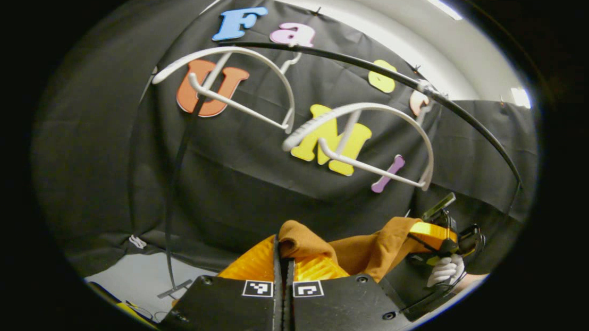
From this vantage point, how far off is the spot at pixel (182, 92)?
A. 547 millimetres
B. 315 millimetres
A
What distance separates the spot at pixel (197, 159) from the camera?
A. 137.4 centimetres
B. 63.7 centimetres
B
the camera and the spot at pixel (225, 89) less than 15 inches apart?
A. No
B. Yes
A
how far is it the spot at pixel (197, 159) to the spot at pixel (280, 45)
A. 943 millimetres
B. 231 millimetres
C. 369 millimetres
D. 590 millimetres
D
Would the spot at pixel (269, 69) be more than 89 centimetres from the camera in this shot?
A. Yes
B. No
B
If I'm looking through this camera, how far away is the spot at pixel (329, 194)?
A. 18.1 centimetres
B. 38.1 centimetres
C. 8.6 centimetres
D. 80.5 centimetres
D
